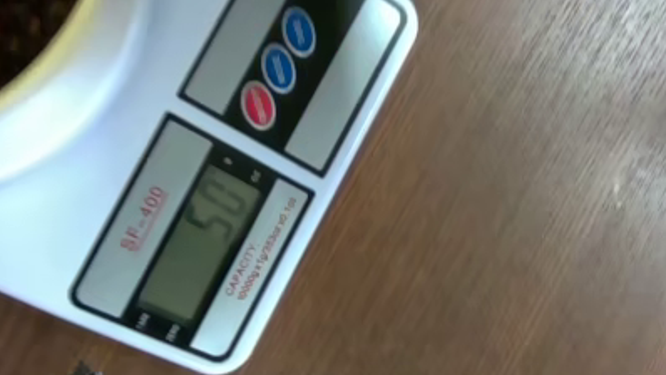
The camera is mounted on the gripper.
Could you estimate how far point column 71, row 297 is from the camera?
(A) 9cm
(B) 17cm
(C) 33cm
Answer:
B
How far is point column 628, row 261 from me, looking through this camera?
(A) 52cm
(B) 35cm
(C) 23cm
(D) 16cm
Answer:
C
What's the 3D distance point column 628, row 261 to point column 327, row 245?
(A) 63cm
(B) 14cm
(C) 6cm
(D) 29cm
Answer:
B
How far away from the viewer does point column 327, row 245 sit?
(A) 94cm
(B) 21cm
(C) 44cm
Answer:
B
